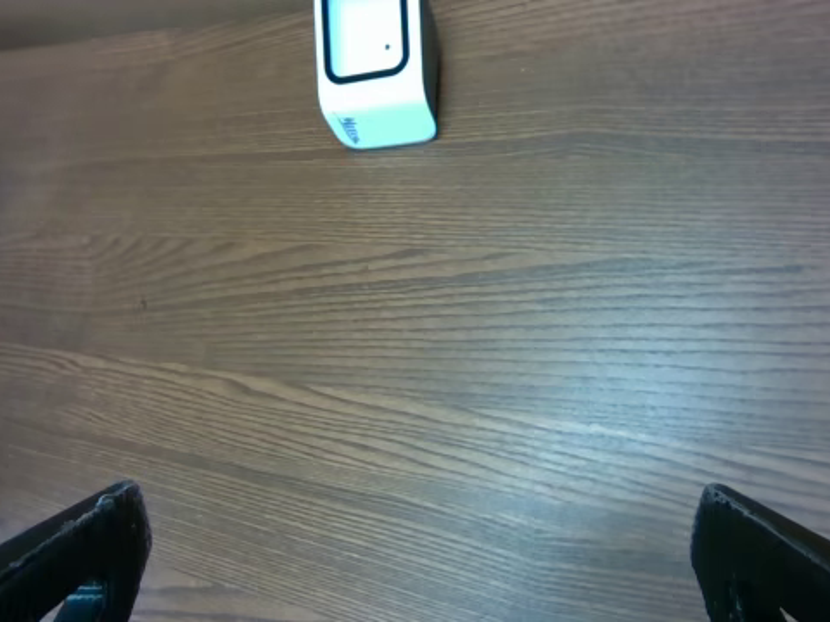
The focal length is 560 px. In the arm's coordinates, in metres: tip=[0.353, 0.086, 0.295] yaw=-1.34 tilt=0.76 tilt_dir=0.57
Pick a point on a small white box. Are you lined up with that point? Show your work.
Small white box: pixel (376, 33)
Where the gripper would land if lowered straight down: (559, 479)
Gap right in the picture ≈ -0.111 m
Gap up in the picture ≈ 0.330 m
Picture right, in the arm's axes = (cos(yaw), sin(yaw)) = (cos(-1.34), sin(-1.34)) = (0.229, -0.973)
Picture up, in the arm's axes = (-sin(yaw), cos(yaw)) = (0.973, 0.229)
Move = gap right * picture right + gap up * picture up = -0.111 * (0.229, -0.973) + 0.330 * (0.973, 0.229) = (0.296, 0.184) m
Goal = tip + move = (0.353, 0.086) + (0.296, 0.184) = (0.649, 0.270) m
Length of the move = sqrt(0.296^2 + 0.184^2) = 0.349 m
Lined up (within 0.02 m)? 0.349 >= 0.02, so no
